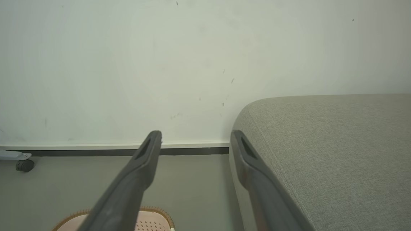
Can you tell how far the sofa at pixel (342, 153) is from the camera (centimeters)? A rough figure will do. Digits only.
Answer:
28
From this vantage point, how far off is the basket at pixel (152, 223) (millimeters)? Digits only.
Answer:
429
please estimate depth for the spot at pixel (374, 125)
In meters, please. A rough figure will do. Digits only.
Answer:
0.34
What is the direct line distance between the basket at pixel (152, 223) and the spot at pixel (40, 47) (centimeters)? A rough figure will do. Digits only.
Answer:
69
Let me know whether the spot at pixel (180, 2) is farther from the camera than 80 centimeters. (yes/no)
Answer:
No.
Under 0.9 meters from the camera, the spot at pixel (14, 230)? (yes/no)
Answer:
Yes.
